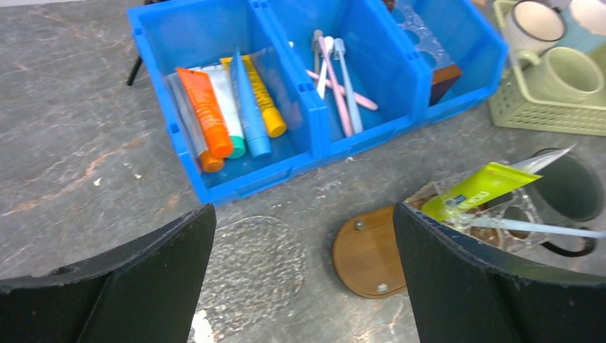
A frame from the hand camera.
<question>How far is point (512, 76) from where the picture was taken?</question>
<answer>46.5 cm</answer>
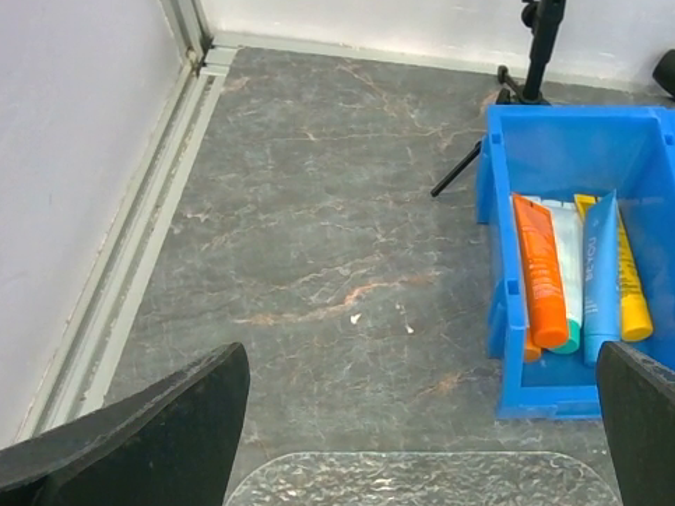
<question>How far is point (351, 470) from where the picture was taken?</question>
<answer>45.1 cm</answer>
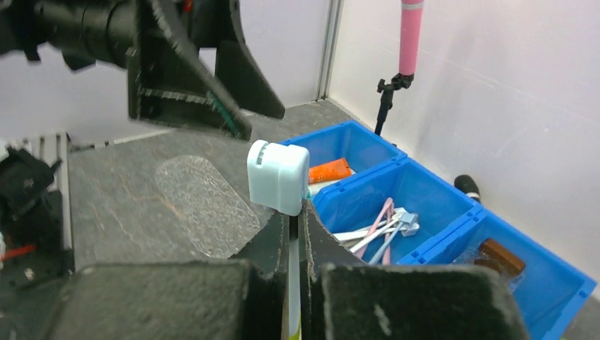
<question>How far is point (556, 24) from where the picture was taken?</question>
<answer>47.9 cm</answer>
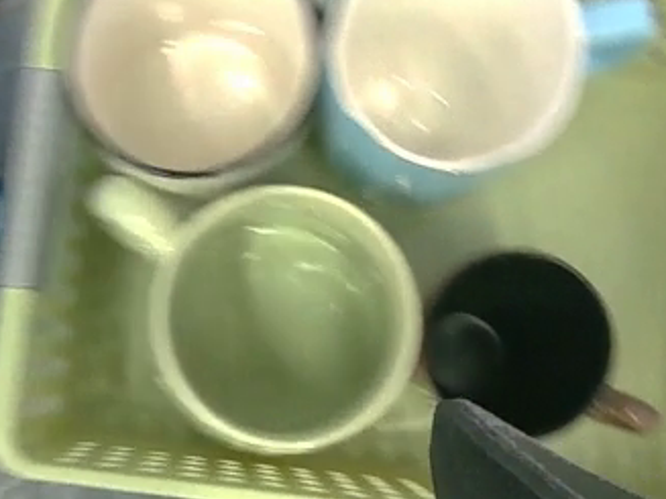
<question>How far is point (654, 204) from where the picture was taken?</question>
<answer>41.7 cm</answer>
